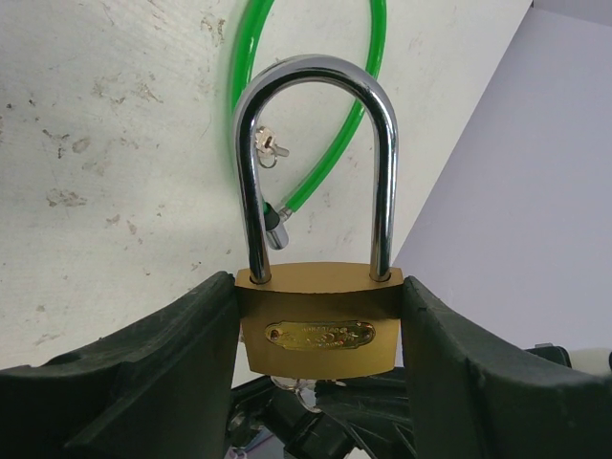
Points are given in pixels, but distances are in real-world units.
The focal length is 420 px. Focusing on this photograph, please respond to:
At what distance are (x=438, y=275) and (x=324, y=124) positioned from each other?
0.511 metres

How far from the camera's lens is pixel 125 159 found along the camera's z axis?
25.7 cm

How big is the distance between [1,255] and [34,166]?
53mm

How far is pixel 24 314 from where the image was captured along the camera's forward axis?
25.6cm

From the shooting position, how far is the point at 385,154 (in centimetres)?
11.9

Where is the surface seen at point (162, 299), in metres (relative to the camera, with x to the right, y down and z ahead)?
(-0.116, 0.057, 0.342)

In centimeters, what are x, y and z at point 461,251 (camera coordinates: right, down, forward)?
(30.2, 4.4, 78.5)

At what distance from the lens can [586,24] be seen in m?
0.705

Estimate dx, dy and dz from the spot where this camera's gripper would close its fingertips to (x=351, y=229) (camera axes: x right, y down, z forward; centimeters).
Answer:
(5.8, -1.9, 41.6)

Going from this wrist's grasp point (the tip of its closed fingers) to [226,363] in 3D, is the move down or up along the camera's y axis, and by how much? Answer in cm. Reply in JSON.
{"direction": "down", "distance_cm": 2.1}

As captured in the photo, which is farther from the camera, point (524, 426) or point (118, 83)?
point (118, 83)

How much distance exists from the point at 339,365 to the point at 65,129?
18.7 cm

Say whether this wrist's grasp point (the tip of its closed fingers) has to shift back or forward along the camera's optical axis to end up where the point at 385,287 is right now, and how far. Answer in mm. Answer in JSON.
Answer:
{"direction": "back", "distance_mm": 20}

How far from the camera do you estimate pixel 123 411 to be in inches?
2.58

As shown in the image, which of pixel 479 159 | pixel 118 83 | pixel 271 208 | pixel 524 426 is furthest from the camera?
pixel 479 159

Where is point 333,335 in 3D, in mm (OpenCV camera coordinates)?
(9, 35, 135)

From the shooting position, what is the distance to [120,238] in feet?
0.926

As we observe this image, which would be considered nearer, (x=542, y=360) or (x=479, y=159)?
(x=542, y=360)

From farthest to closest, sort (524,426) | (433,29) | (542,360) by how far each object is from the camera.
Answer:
(433,29) → (542,360) → (524,426)

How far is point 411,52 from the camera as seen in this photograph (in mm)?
459

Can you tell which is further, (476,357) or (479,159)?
(479,159)

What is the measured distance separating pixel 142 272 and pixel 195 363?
0.235 metres

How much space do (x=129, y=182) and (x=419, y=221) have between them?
65.8 cm

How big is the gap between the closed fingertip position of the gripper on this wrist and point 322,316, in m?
0.020

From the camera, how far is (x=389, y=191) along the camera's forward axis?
0.406 feet

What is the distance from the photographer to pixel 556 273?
0.704 meters

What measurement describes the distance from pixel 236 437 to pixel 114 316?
1.194 ft
